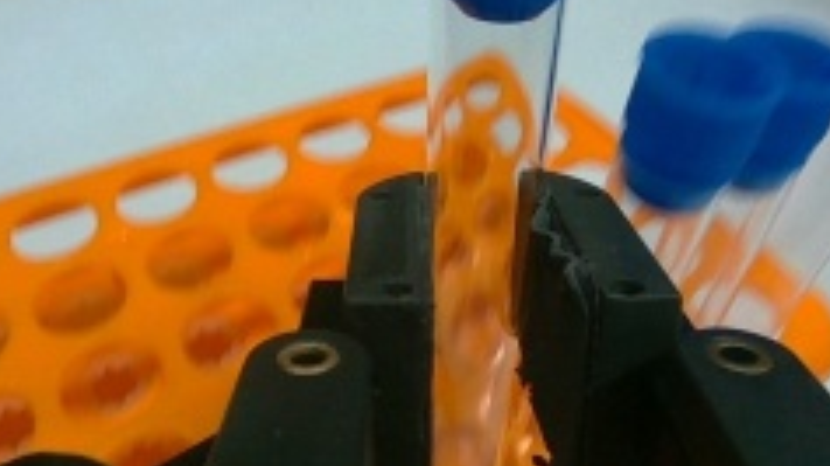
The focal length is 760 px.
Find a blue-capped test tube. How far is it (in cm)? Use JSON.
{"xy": [709, 85], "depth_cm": 8.7}
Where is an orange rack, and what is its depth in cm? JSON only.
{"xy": [43, 324], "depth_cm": 14.6}
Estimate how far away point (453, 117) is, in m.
0.074
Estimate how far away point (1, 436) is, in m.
0.132
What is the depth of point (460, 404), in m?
0.093
